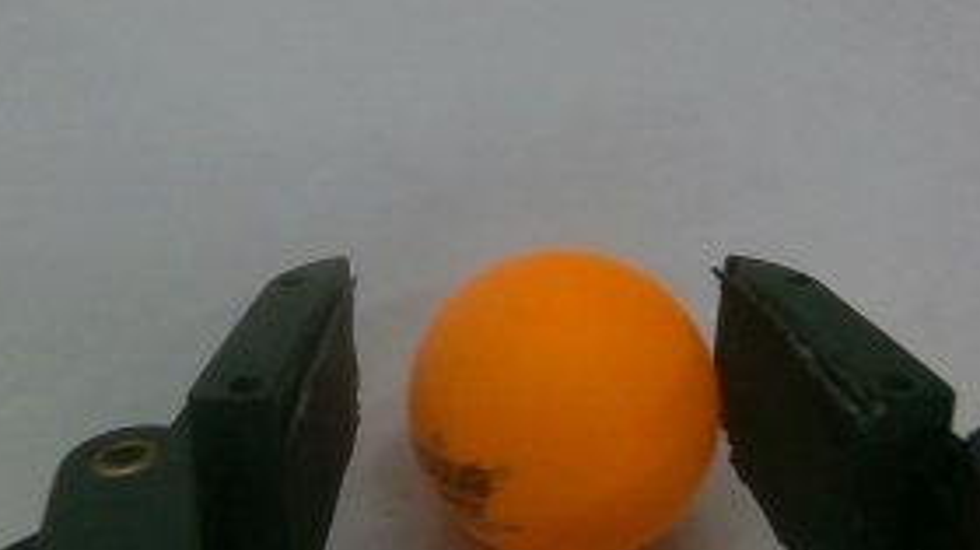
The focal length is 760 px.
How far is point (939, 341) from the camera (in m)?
0.134
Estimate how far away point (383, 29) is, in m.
0.180
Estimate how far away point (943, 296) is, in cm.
14.0
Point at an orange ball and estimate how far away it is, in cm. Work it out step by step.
Pixel: (565, 408)
Opposite edges: (411, 409), (719, 409)
Span in the image = 719 - 411 = 308 px
Real span: about 3.5 cm
Distance from the camera = focal length * real span / span in the image = 760 * 3.5 / 308 = 8.6 cm
